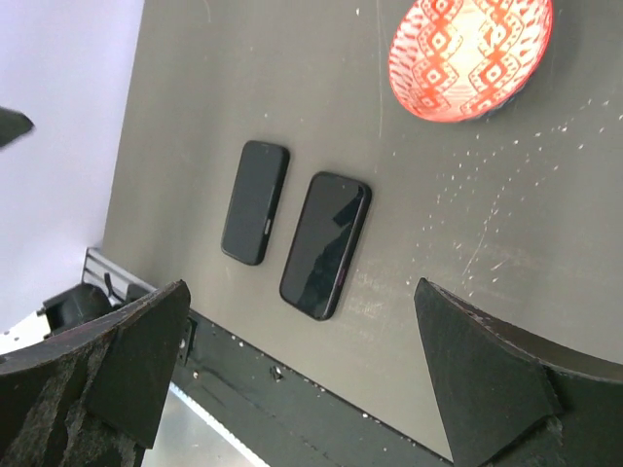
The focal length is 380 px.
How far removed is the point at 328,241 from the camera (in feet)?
1.303

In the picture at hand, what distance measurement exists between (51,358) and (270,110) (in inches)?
17.63

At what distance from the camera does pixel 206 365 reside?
52.0 centimetres

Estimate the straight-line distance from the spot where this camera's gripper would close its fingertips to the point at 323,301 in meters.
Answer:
0.252

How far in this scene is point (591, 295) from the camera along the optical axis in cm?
26.7

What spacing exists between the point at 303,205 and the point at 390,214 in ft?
0.364

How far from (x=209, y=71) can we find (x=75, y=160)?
1.194 ft

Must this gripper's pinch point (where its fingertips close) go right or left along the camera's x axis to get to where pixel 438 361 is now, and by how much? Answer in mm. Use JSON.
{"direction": "right", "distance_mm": 45}

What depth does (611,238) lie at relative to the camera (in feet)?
0.858

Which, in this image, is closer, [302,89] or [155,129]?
[302,89]

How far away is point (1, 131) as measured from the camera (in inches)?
11.19

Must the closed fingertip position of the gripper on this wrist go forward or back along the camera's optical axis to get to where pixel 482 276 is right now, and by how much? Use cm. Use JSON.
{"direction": "forward", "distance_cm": 16.4}

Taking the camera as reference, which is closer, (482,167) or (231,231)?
(482,167)

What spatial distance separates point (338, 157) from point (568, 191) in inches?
8.50

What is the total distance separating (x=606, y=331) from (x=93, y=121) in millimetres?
847

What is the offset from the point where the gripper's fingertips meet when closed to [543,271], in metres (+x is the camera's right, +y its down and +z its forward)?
(0.179, 0.006, 0.137)

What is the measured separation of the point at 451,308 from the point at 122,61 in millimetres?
849

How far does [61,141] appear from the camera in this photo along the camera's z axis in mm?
713

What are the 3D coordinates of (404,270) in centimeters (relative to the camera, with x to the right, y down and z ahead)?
(8.7, 3.2, 35.6)

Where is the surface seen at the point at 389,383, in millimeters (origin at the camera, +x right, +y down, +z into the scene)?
(74, 138, 356)

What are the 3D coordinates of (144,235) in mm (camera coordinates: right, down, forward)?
(-289, -1, 658)

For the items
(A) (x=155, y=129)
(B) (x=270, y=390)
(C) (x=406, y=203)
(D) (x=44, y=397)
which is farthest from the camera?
(A) (x=155, y=129)

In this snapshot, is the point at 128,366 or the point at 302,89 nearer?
the point at 128,366

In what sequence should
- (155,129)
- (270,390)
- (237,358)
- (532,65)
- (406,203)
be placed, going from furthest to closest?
1. (155,129)
2. (237,358)
3. (270,390)
4. (406,203)
5. (532,65)

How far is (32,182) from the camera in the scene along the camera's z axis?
0.697 metres

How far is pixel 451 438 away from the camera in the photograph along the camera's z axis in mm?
114

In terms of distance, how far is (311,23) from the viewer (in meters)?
0.451
